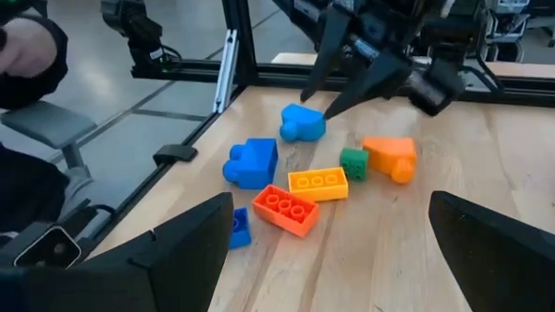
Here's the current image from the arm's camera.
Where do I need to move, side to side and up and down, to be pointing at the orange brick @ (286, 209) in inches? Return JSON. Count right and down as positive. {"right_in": -1.0, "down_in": 4.2}
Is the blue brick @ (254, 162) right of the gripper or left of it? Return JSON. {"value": "left"}
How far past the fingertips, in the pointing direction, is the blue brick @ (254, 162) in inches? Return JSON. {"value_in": 9.2}
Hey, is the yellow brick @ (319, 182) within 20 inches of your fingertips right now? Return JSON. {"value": true}
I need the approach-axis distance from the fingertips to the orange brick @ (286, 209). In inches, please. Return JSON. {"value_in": 6.8}
